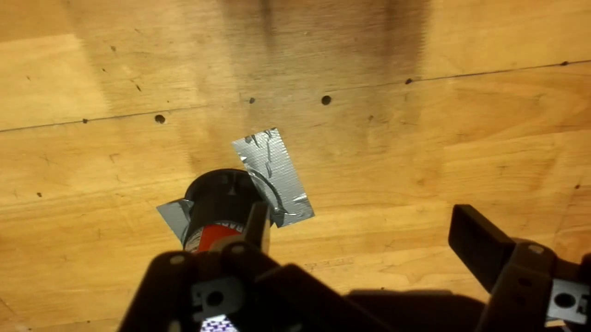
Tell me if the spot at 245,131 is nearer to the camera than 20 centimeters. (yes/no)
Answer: no
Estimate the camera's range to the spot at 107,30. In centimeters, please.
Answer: 27.8
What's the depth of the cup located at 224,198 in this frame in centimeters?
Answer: 34.0
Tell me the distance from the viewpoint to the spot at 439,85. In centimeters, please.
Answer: 32.2
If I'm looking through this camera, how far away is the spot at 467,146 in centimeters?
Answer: 36.3
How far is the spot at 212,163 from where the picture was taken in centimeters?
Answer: 35.8
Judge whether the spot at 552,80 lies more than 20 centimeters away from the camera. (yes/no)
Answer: yes
